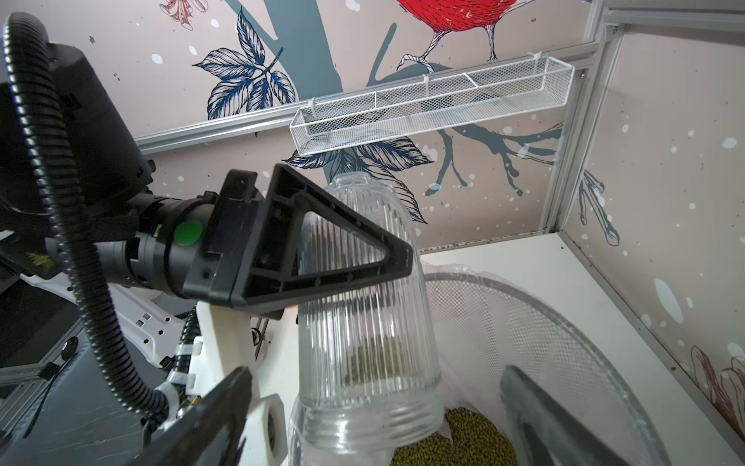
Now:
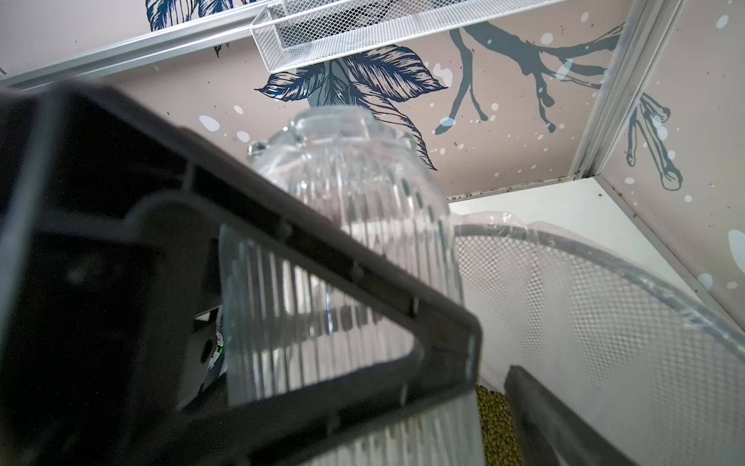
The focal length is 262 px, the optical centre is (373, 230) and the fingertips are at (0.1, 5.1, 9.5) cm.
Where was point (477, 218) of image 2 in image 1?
[447, 268]
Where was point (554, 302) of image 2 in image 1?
[500, 327]
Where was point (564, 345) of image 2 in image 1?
[512, 358]
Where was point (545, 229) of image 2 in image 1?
[487, 276]
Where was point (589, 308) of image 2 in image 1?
[520, 329]
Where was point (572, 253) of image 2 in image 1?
[504, 292]
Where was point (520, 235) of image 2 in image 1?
[473, 280]
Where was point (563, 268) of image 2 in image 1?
[501, 302]
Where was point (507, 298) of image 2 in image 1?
[472, 326]
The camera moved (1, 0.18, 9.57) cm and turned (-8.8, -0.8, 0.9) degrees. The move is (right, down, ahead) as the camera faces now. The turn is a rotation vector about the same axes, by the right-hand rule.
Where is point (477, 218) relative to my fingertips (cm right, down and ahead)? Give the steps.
Same point in image 1: (447, 268)
Lens distortion: small
With the camera's turn undone = (447, 268) rotated by (8.8, 0.8, -0.9) degrees = (450, 226)
Disparity in x = 450 - 477 = -27 px
Pixels from centre = 450 - 373 = 77 px
Depth = (focal length * move right - pixels from centre * move ahead) / disparity = (262 * 1 - 77 * 9.57) / (-27) = (262 - 736.89) / (-27) = -474.89 / (-27) = 17.6 cm
Right of the camera = (x - centre x) * depth / focal length = (477 - 373) * 17.6 / 262 = 7.0 cm
Down from the camera = (y - centre y) * depth / focal length = (218 - 230) * 17.6 / 262 = -0.8 cm
From the fingertips = (right, down, depth) - fingertips = (7.0, -0.8, 17.6) - (0.1, 5.1, 9.5) = (6.9, -5.9, 8.1) cm
Between the fingers? no
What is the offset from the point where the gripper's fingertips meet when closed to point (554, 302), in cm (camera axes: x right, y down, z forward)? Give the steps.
Same point in image 1: (500, 327)
Lens distortion: small
With the camera's turn undone = (500, 327) rotated by (8.8, 0.8, -0.9) degrees = (500, 282)
Disparity in x = 500 - 554 = -54 px
Pixels from centre = 500 - 373 = 127 px
Depth = (focal length * move right - pixels from centre * move ahead) / disparity = (262 * 1 - 127 * 9.57) / (-54) = (262 - 1215.39) / (-54) = -953.39 / (-54) = 17.7 cm
Right of the camera ~ 12.2 cm
Down from the camera ~ 4.6 cm
From the fingertips = (right, down, depth) - fingertips = (12.2, 4.6, 17.7) - (0.1, 5.1, 9.5) = (12.1, -0.5, 8.2) cm
Between the fingers? no
